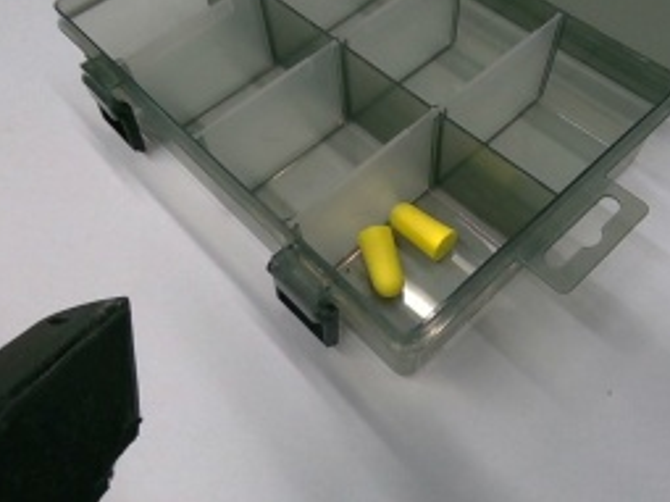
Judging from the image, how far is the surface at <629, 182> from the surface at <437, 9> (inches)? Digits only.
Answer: 4.0
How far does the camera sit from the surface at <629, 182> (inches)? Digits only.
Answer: 8.4
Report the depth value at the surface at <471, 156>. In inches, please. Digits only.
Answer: 7.2
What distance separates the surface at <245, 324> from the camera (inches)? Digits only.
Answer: 7.8
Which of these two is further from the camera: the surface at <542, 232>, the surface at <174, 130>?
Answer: surface at <174, 130>
